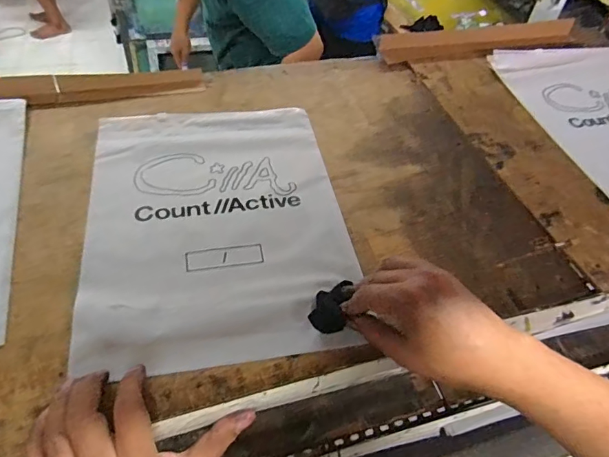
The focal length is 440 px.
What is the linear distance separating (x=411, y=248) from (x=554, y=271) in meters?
0.151

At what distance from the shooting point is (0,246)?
43.0cm

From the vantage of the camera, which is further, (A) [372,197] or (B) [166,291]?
(A) [372,197]

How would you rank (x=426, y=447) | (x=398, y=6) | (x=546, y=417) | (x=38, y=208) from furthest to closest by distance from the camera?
1. (x=398, y=6)
2. (x=426, y=447)
3. (x=38, y=208)
4. (x=546, y=417)

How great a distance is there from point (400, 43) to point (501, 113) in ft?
0.740

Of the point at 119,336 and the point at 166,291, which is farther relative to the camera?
the point at 166,291

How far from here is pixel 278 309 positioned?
414 mm

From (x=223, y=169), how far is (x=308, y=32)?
2.260ft

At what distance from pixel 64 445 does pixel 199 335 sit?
0.407 feet

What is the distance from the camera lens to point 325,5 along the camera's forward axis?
174.0 cm

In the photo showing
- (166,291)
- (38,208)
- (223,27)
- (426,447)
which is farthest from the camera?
(223,27)

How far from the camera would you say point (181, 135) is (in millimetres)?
559

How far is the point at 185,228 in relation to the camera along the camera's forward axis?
0.466 meters

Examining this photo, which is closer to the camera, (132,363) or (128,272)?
(132,363)

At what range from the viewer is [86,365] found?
0.357 meters

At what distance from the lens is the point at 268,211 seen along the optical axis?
492mm

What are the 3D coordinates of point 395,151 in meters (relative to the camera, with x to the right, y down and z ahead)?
(0.116, -0.099, 0.569)

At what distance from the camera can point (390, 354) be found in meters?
0.362

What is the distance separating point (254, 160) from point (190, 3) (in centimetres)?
110.1

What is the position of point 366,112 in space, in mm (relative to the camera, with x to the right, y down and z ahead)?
(87, -162, 622)

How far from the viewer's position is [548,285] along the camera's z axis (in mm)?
457

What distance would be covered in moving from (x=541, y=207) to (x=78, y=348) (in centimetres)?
50.7

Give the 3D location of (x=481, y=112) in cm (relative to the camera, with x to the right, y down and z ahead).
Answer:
(25.0, -16.4, 63.0)
